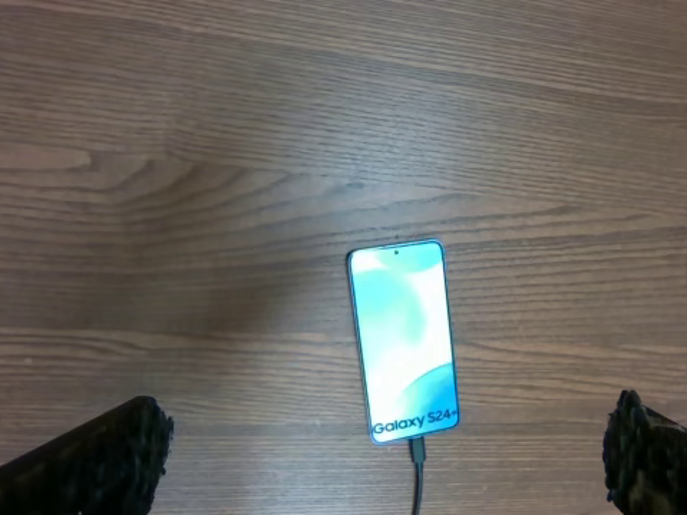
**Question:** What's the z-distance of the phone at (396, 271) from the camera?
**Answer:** 14.2 in.

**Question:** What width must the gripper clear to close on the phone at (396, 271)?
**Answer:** roughly 2.9 in

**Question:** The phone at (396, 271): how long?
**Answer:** It's 6.2 in long.

